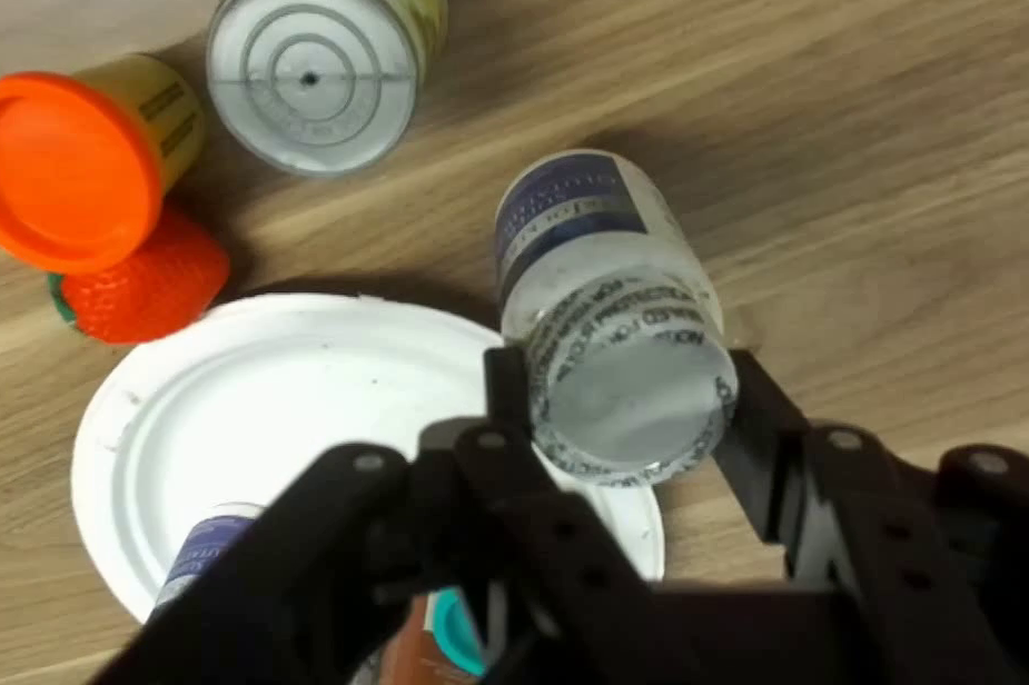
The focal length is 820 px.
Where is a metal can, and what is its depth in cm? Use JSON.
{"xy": [327, 30], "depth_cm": 16.6}
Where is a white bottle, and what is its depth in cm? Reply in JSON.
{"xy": [609, 303], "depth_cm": 15.5}
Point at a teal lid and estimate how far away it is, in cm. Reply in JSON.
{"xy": [446, 619], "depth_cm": 26.7}
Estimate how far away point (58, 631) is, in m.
0.378
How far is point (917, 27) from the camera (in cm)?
21.4
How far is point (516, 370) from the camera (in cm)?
15.3
